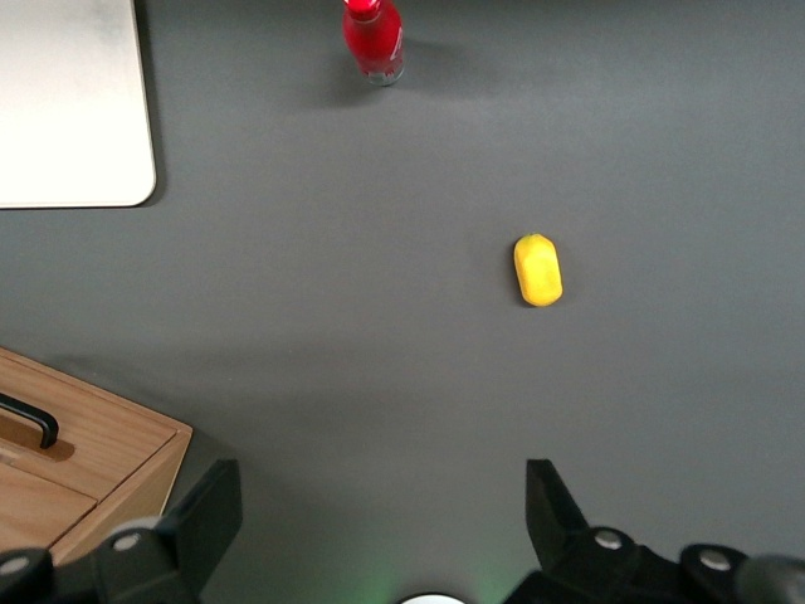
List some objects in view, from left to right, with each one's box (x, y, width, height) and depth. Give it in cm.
wooden drawer box: [0, 349, 191, 215], 52.4 cm
silver laptop: [0, 0, 156, 208], 54.1 cm
red bottle: [342, 0, 62, 86], 38.6 cm
yellow oblong object: [514, 234, 50, 73], 53.1 cm

